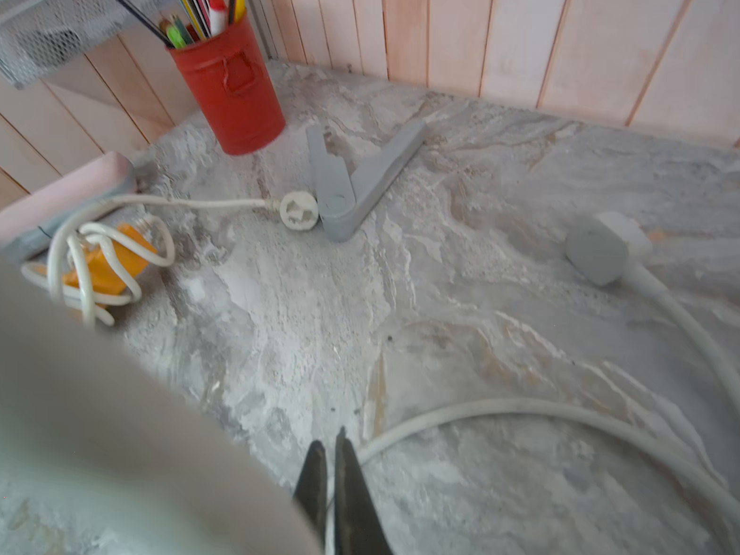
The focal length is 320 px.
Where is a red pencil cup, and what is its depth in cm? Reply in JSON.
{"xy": [220, 64], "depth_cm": 32.7}
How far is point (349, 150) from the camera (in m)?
0.341
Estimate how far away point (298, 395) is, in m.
0.204
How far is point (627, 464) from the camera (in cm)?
14.4
